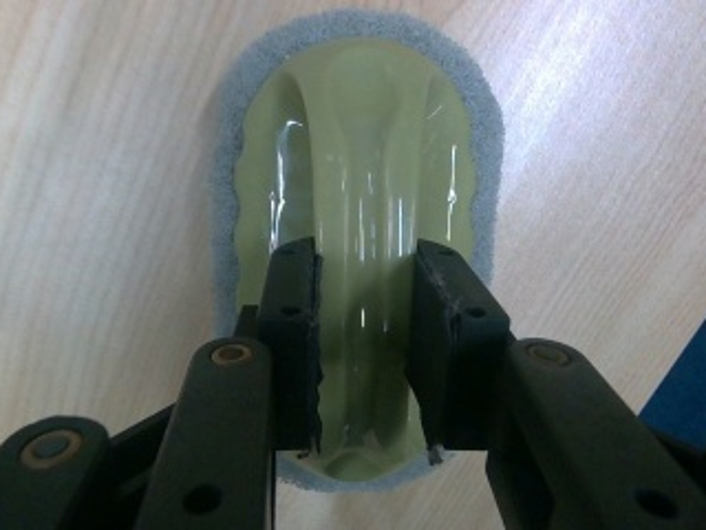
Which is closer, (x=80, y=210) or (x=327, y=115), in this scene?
(x=327, y=115)

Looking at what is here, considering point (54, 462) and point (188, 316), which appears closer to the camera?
point (54, 462)

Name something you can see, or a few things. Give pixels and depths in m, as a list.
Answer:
- yellow-green scrubber (369, 221): 0.098 m

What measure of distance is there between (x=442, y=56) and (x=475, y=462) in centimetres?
13.5

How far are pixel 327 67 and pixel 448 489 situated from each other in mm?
149

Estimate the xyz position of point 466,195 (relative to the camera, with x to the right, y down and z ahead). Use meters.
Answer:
(0.028, -0.017, 0.122)

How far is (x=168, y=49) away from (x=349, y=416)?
0.119m

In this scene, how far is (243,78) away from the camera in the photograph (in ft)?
0.459

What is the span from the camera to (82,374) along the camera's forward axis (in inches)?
6.32

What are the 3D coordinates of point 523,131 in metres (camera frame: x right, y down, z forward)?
(0.052, -0.041, 0.151)

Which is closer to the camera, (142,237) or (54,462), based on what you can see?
(54,462)

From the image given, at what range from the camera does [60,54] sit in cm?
14.0

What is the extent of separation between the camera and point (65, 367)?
160 millimetres

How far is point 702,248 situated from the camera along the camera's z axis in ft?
0.527

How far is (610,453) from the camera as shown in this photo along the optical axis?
2.21 inches

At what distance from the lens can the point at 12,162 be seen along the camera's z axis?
5.72 inches

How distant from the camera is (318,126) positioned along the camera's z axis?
0.321 feet

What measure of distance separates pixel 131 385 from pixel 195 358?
11.0cm
